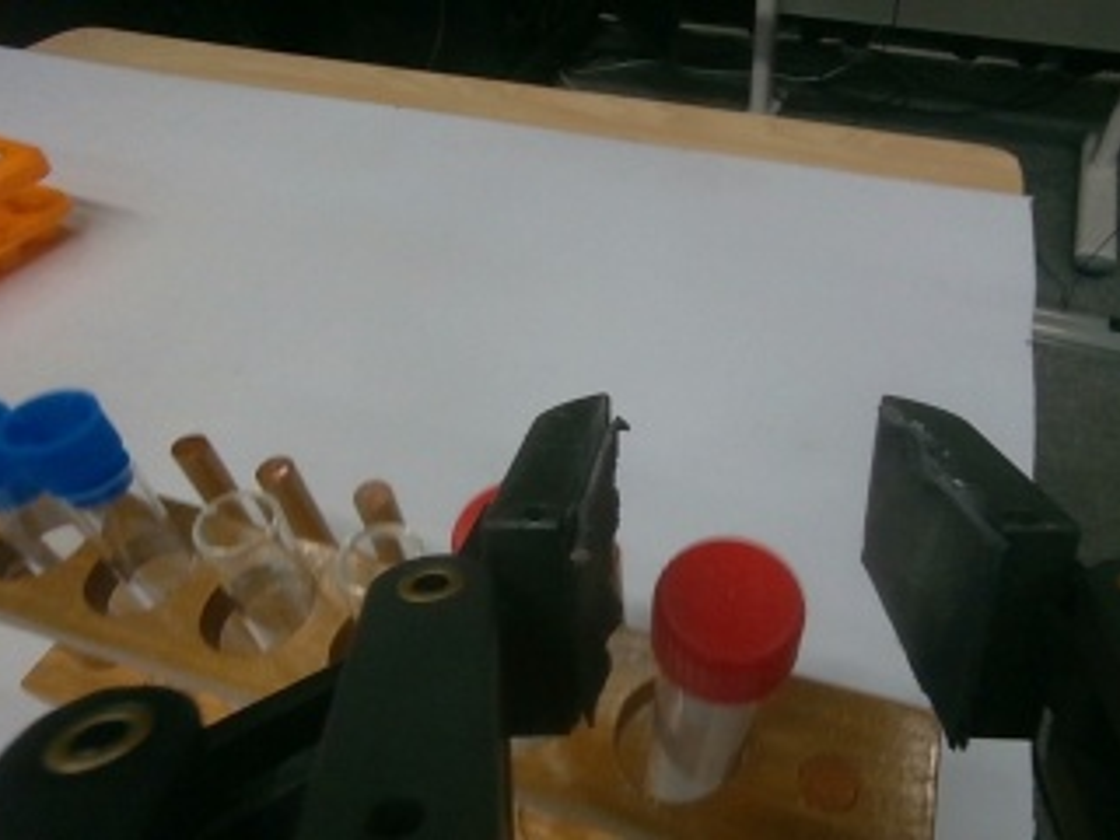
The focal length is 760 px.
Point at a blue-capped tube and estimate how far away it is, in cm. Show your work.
Location: (57, 435)
Edge pixels: (31, 400), (173, 586)
Apparent span = √((173 - 31)² + (586 - 400)²) = 234 px
Real span ≈ 4.6 cm
Distance from the camera = focal length × real span / apparent span = 760 × 4.6 / 234 = 14.9 cm
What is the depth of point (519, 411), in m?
0.310
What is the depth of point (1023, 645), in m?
0.074
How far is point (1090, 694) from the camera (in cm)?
6.6
